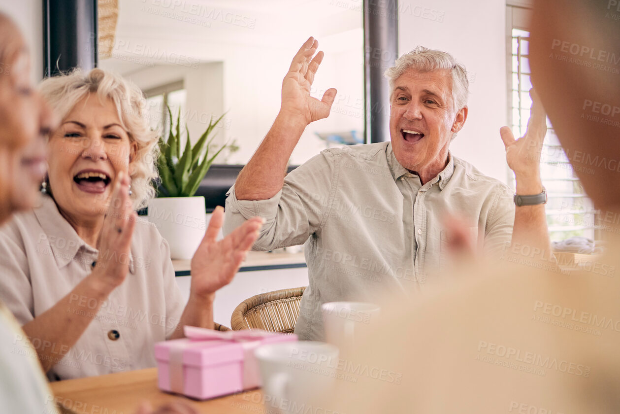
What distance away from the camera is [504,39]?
2686 mm

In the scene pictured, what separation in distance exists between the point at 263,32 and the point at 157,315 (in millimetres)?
1412

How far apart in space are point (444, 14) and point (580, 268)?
2.49 meters

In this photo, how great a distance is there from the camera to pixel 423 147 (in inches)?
64.2

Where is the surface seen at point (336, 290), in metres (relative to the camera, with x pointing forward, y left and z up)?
(1.52, -0.06, -0.20)

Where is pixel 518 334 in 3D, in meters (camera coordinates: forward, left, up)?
(0.27, -0.09, -0.06)

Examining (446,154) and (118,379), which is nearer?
(118,379)

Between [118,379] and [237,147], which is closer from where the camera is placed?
[118,379]

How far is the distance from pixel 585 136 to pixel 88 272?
899 millimetres

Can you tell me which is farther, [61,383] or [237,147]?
[237,147]

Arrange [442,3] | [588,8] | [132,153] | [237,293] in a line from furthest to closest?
[442,3], [237,293], [132,153], [588,8]

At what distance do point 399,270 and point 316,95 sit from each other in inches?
42.0

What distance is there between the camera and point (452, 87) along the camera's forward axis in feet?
5.57

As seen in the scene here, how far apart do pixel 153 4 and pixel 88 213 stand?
3.91ft

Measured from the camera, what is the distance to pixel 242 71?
86.8 inches

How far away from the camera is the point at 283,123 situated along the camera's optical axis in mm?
1497

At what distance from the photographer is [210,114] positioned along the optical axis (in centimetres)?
212

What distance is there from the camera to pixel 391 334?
28 cm

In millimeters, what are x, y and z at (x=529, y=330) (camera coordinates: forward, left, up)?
(267, -96, -54)

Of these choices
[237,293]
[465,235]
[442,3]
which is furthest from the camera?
[442,3]

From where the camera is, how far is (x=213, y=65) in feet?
7.08

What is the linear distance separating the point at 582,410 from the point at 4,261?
891 mm

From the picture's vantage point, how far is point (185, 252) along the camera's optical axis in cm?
190
